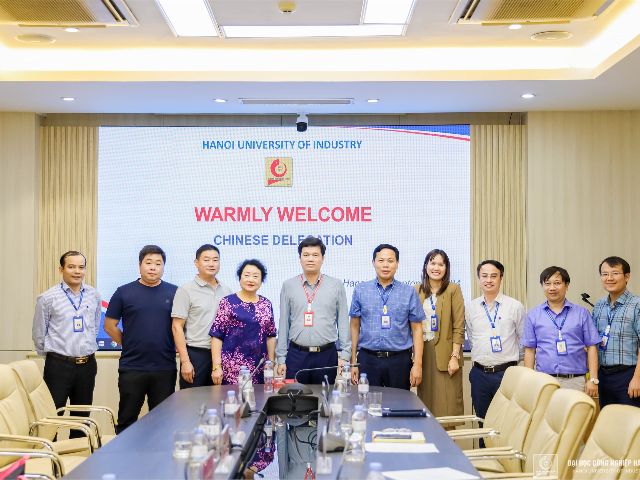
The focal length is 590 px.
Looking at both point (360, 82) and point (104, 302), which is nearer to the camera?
point (360, 82)

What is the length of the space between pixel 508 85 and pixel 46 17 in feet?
12.7

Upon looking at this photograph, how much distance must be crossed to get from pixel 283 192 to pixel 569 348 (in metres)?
3.23

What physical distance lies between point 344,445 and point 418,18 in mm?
3291

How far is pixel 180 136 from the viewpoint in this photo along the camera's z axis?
253 inches

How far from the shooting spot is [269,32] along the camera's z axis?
4844 millimetres

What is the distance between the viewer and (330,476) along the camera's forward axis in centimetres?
239

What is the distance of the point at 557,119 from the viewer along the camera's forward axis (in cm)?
616

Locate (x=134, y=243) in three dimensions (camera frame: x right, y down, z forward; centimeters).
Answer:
(-201, 4, 635)

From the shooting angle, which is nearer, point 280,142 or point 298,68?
point 298,68

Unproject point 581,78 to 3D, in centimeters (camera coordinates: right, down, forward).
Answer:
(227, -140, 509)

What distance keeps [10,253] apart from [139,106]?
207 cm

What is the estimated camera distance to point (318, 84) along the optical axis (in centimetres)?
529

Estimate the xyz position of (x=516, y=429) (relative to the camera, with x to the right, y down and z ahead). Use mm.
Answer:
(1158, 1119, 3449)

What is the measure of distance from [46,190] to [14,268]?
0.90 m

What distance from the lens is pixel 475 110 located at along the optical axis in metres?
6.30

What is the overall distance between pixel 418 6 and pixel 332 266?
2929mm

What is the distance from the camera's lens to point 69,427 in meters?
3.73

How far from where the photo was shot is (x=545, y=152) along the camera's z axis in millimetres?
6152

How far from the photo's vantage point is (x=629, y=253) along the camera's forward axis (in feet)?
19.8
